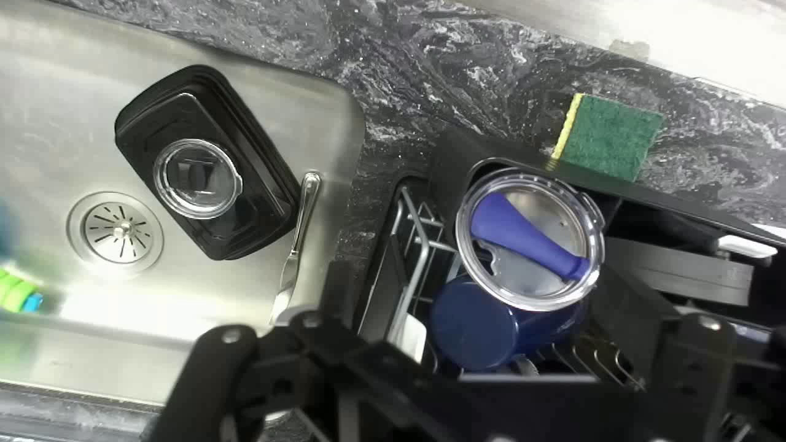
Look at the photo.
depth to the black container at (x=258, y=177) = 492 millimetres
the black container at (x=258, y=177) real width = 136 millimetres
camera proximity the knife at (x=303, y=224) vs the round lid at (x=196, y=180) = the round lid
